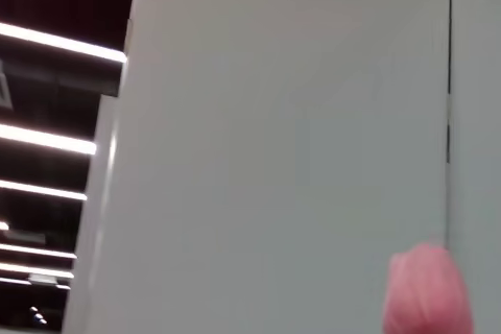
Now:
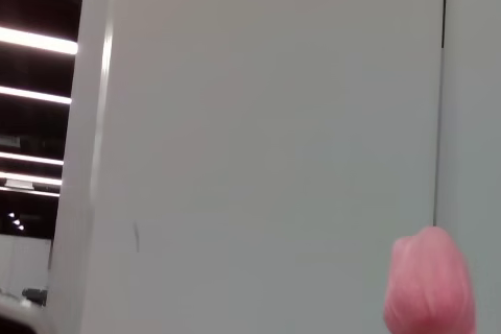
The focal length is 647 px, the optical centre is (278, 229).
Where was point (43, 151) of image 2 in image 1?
[68, 247]
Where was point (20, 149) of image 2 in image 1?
[45, 245]
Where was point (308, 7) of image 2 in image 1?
[307, 142]
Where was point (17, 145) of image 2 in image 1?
[42, 241]
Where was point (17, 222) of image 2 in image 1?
[39, 316]
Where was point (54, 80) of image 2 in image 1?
[80, 178]
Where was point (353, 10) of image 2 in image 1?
[352, 143]
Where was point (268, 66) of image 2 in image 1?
[266, 202]
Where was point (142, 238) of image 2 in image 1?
out of view
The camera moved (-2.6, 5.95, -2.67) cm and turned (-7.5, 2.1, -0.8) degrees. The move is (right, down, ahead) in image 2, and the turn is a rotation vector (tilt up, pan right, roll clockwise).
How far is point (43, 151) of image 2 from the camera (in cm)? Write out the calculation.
Same point in image 1: (68, 247)
Lens distortion: small
With the camera's turn undone = (68, 247) rotated by (7.5, -2.1, 0.8) degrees = (41, 159)
Parallax in y = 159 - 151 = 8 px, too small to triangulate
Estimated depth ~ 566.1 cm
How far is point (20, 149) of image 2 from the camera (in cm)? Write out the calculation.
Same point in image 1: (45, 245)
Lens distortion: small
With the camera's turn undone = (45, 245) rotated by (7.5, -2.1, 0.8) degrees = (17, 156)
Parallax in y = 156 - 149 = 7 px, too small to triangulate
Estimated depth ~ 559.8 cm
